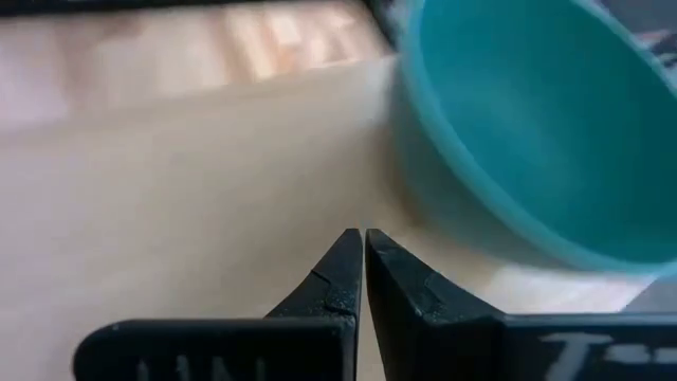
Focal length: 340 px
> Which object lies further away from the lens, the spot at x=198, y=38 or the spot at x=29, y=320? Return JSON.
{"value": "spot at x=198, y=38"}
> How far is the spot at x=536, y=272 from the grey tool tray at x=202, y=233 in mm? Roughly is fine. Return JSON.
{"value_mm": null}
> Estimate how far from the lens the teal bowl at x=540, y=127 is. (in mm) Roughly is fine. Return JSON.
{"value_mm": 201}
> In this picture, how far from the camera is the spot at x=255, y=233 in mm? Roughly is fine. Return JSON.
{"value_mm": 154}
